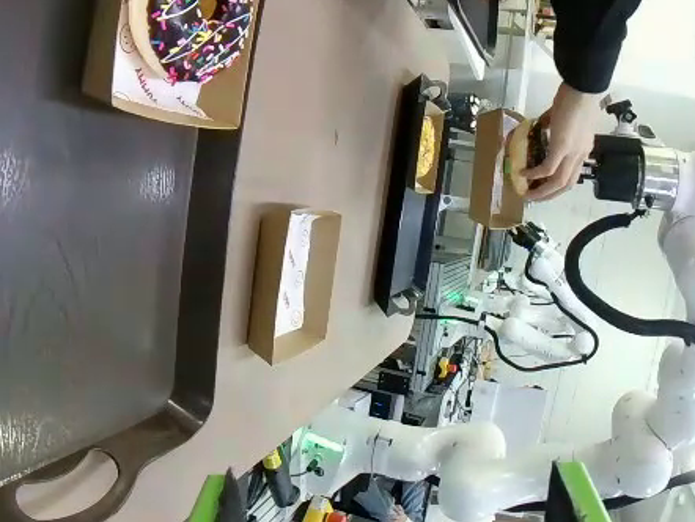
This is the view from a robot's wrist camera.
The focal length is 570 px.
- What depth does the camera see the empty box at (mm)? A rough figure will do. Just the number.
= 616
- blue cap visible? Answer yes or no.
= No.
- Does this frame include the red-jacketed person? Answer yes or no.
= No.
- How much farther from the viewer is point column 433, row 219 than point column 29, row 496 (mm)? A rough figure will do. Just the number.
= 823
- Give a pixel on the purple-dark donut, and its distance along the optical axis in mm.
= column 203, row 3, 305 mm
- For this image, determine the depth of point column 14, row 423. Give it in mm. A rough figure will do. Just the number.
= 266
